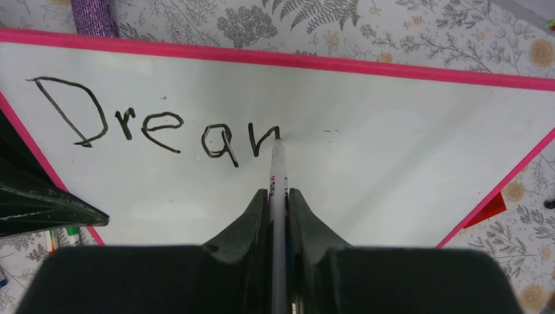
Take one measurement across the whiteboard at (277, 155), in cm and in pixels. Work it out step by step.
Actual span ≈ 33.7 cm
Edges: (28, 135), (506, 175)
Span in the image = √((506 - 28)² + (175 - 135)²) = 480 px
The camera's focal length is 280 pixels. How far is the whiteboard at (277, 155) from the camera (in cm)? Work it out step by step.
Distance = focal length × actual span / span in the image = 280 × 33.7 / 480 = 19.7 cm
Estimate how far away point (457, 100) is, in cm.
16.5
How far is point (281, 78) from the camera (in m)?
0.154
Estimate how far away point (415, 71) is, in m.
0.153
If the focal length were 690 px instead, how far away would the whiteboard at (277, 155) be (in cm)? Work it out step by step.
Distance = focal length × actual span / span in the image = 690 × 33.7 / 480 = 48.4 cm
